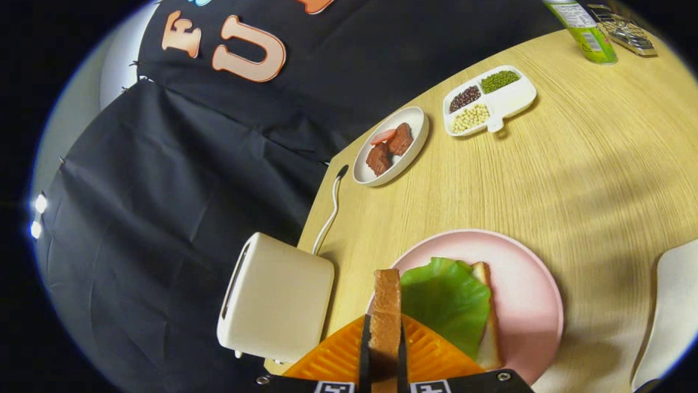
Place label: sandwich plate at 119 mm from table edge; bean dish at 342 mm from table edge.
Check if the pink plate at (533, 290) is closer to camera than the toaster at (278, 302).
yes
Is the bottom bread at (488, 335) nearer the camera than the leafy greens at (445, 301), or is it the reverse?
the bottom bread
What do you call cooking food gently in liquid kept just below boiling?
Simmering
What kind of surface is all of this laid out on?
Everything is on a light wood-grain tabletop.
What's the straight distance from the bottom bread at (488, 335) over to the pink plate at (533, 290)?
roughly 51 mm
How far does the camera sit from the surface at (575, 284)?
roughly 108 mm
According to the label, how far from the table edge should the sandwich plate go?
The sandwich plate should go 119 mm from the table edge.
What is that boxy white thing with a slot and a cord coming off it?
It's a toaster.
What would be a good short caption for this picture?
Robot gripper making a sandwich
